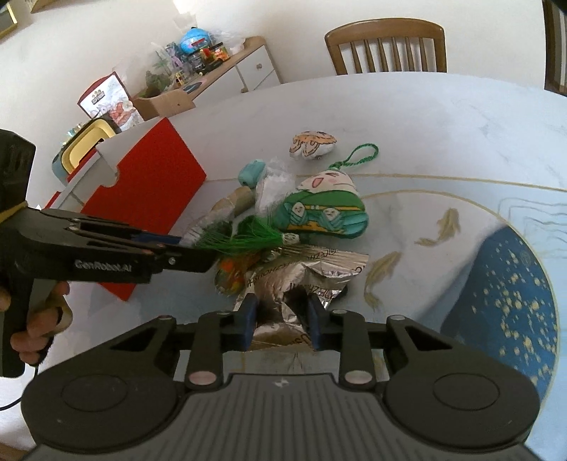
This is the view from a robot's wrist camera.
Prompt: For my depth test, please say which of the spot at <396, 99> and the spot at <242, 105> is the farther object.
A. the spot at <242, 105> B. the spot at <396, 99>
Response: A

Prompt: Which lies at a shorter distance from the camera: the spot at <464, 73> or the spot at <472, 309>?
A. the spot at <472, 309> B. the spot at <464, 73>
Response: A

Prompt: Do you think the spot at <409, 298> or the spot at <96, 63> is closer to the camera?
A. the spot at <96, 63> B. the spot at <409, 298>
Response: B

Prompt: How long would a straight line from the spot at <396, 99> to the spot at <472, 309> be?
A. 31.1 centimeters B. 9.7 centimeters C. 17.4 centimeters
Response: A

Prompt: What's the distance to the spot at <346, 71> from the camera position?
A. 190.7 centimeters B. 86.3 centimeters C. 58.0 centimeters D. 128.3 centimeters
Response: B

